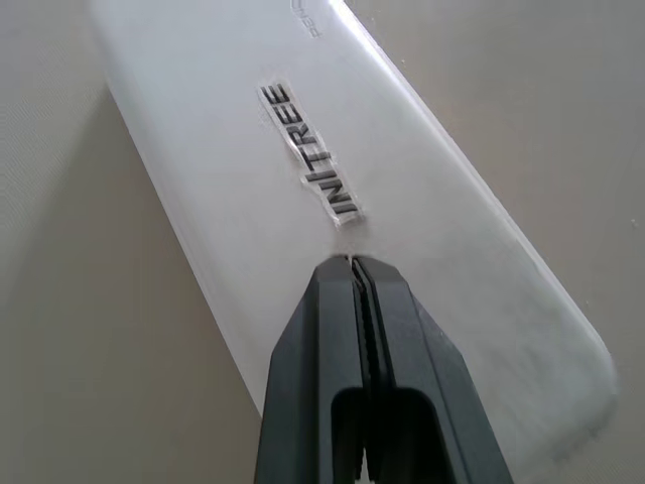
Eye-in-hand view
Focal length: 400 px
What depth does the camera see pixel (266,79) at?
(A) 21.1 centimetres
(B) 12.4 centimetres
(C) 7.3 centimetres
B
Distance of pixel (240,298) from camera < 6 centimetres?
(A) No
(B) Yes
A
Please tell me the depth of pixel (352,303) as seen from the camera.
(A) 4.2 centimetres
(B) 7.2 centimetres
B
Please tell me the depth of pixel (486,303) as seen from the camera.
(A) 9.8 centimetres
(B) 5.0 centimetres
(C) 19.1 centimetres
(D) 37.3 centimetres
A
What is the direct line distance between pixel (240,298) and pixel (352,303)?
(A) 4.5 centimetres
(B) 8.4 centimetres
A
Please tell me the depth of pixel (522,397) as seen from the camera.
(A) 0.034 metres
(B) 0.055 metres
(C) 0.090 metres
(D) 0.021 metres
C
